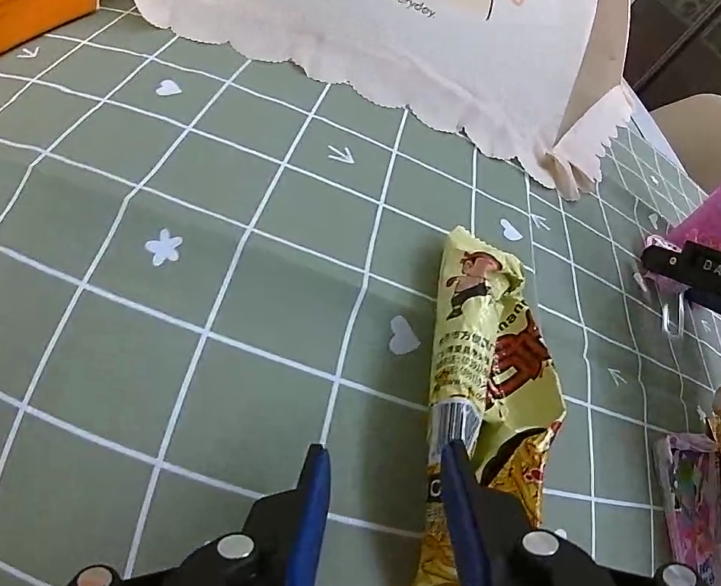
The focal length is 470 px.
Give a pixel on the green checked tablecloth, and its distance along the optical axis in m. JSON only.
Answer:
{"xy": [120, 316], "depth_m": 0.147}

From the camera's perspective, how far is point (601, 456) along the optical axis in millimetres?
196

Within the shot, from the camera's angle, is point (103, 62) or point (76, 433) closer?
point (76, 433)

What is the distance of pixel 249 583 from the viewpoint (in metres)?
0.068

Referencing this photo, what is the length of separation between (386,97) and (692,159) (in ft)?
3.841

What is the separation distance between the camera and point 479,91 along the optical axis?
0.949ft

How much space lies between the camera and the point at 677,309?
0.304 metres

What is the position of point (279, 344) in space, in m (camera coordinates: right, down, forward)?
(-0.029, 0.018, 0.164)

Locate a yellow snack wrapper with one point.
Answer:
(488, 385)

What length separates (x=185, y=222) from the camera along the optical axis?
0.577 ft

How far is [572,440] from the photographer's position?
0.194 meters

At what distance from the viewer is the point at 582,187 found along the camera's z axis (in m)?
0.323

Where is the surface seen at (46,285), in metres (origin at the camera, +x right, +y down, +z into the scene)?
(-0.113, -0.006, 0.141)

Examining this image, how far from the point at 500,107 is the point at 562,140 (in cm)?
7.2

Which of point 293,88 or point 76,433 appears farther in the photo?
point 293,88

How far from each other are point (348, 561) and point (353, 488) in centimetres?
2.5

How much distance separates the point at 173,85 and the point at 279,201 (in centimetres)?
9.7

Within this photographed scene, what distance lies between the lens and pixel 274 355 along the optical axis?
0.530 ft

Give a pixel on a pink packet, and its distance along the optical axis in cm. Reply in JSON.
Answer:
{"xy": [692, 507], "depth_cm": 19.0}

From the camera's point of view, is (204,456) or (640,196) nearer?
(204,456)
